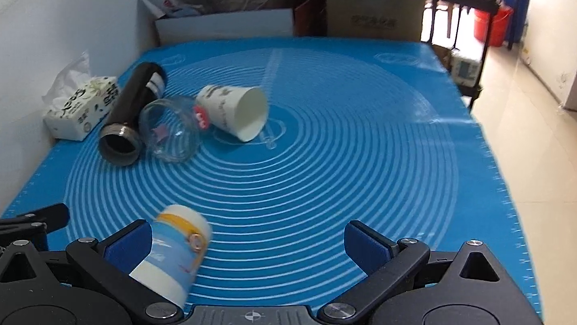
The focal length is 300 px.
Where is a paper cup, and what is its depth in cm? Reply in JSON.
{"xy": [239, 110], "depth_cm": 36.1}
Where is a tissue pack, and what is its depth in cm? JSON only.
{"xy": [71, 121], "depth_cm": 42.2}
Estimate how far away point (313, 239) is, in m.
0.275
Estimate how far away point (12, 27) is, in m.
0.341
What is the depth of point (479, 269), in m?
0.070
